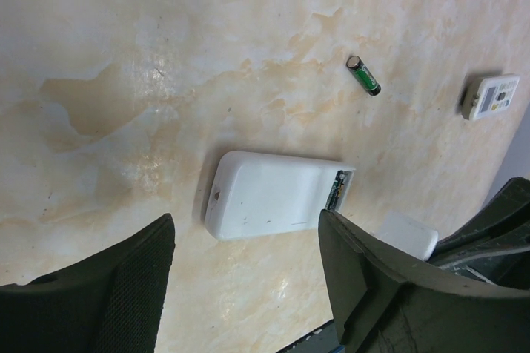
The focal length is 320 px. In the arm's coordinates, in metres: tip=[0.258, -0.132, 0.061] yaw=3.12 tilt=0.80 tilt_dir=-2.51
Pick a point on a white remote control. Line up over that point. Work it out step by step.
White remote control: pixel (489, 94)
Going straight down, the gripper lands at: (197, 184)
Gap right in the image ≈ 0.387 m
Gap up in the image ≈ 0.015 m
Image right, in the arm's axes = (cos(yaw), sin(yaw)) = (cos(3.12), sin(3.12)) = (-1.000, 0.022)
Image up, in the arm's axes = (-sin(yaw), cos(yaw)) = (-0.022, -1.000)
Move = gap right × image right + gap up × image up = 0.387 × (-1.000, 0.022) + 0.015 × (-0.022, -1.000) = (-0.387, -0.006) m
Goal = tip + move = (0.258, -0.132) + (-0.387, -0.006) = (-0.129, -0.138) m
Distance to move = √((-0.387)² + (-0.006)²) = 0.387 m
Lined up to begin with (within 0.02 m)? 0.387 ≥ 0.02, so no
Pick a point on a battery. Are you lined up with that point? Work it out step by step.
Battery: pixel (356, 66)
Going straight down, the gripper lands at: (197, 184)
Gap right in the image ≈ 0.126 m
Gap up in the image ≈ 0.059 m
Image right, in the arm's axes = (cos(yaw), sin(yaw)) = (cos(3.12), sin(3.12)) = (-1.000, 0.022)
Image up, in the arm's axes = (-sin(yaw), cos(yaw)) = (-0.022, -1.000)
Move = gap right × image right + gap up × image up = 0.126 × (-1.000, 0.022) + 0.059 × (-0.022, -1.000) = (-0.127, -0.056) m
Goal = tip + move = (0.258, -0.132) + (-0.127, -0.056) = (0.131, -0.188) m
Distance to move = √((-0.127)² + (-0.056)²) = 0.139 m
Lined up (within 0.02 m)? 0.139 ≥ 0.02, so no
